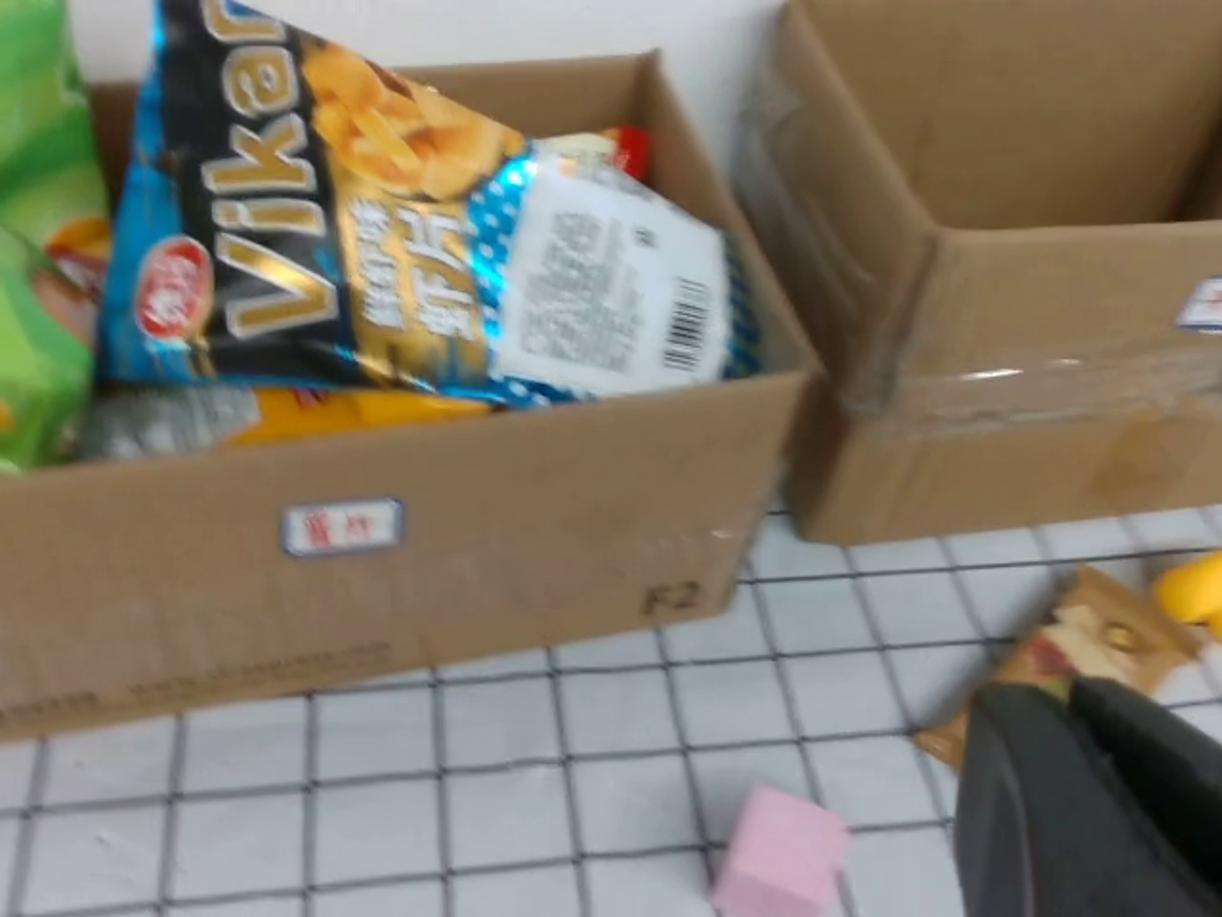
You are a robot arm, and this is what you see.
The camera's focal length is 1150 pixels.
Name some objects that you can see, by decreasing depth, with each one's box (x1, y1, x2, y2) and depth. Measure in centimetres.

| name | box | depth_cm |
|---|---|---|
| cardboard box | [739, 0, 1222, 543] | 60.3 |
| yellow object | [1153, 552, 1222, 638] | 50.3 |
| brown snack packet | [915, 565, 1201, 770] | 49.5 |
| pink block | [714, 785, 850, 917] | 39.2 |
| green snack bag | [0, 0, 111, 472] | 37.2 |
| cardboard box | [0, 55, 813, 737] | 37.1 |
| yellow snack bag | [82, 386, 491, 460] | 35.7 |
| yellow object | [225, 388, 489, 445] | 35.5 |
| blue Vikar chip bag | [101, 0, 758, 407] | 34.5 |

